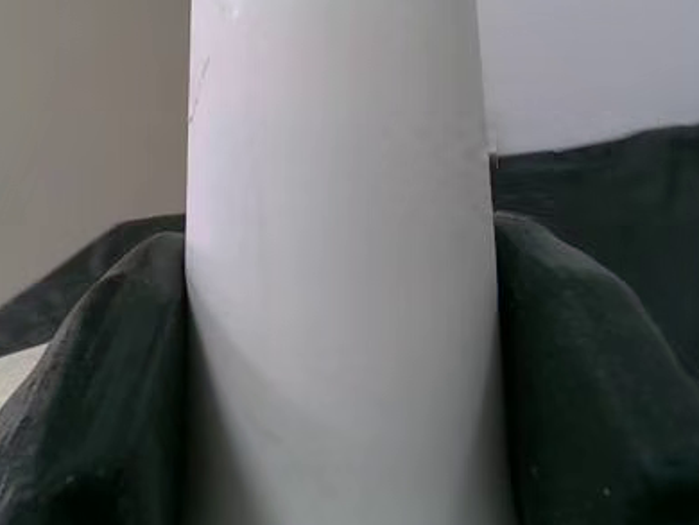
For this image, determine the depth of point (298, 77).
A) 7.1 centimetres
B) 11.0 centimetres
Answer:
A
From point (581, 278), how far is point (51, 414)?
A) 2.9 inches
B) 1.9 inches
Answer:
B
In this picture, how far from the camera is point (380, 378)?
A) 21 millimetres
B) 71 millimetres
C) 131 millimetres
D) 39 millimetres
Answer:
B
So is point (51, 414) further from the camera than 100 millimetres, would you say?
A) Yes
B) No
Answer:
B
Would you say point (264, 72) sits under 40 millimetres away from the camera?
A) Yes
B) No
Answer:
B
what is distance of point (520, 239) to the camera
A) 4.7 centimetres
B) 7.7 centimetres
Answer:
B
